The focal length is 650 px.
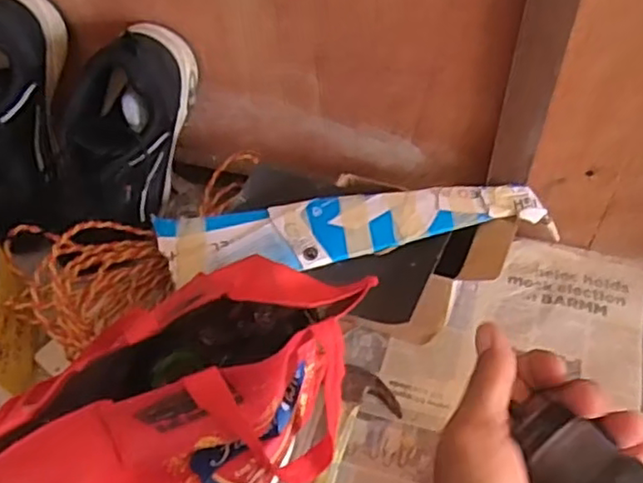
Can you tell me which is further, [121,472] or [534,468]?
[121,472]

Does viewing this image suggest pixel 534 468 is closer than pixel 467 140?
Yes

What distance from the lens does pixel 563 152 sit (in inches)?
25.32

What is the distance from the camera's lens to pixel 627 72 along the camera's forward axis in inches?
21.82

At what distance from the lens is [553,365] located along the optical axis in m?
0.33

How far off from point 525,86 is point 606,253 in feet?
0.90

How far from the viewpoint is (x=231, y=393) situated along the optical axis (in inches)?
17.88

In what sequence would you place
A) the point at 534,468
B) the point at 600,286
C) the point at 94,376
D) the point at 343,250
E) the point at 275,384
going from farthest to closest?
the point at 600,286 > the point at 343,250 > the point at 94,376 > the point at 275,384 > the point at 534,468

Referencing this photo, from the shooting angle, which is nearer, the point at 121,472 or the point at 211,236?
the point at 121,472

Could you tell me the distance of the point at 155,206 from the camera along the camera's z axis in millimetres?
700

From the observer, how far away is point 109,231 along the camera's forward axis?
0.67 meters

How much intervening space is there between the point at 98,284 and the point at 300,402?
0.23 m

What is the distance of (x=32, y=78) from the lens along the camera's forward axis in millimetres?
645

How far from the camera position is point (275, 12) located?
0.60 m

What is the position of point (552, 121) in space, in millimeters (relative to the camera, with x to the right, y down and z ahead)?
(224, -116, 619)

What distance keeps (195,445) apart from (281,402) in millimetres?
74

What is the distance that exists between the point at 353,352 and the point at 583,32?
0.38 m

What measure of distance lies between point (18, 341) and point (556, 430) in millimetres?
537

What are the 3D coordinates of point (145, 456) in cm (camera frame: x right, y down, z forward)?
(-13.2, 16.2, 48.8)

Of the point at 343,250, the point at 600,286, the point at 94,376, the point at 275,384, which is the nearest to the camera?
the point at 275,384

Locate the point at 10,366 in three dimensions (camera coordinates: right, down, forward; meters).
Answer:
(-0.294, 0.119, 0.627)

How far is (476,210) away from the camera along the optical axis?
0.64 m

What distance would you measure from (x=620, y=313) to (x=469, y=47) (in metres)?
0.33
